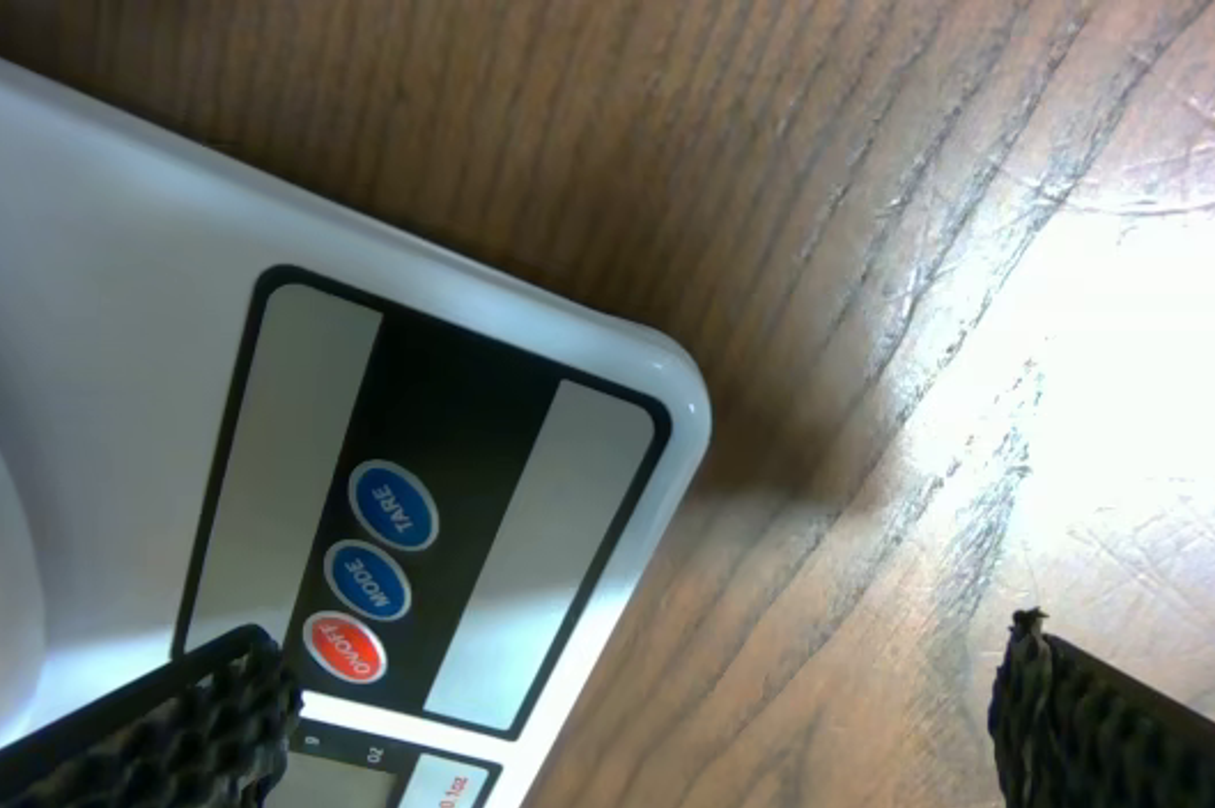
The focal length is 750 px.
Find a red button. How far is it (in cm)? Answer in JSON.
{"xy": [345, 646], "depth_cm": 11.5}
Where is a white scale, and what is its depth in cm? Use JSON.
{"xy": [350, 448], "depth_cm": 10.0}
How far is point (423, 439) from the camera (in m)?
0.100
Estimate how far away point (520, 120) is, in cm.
10.2
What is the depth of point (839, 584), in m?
0.131
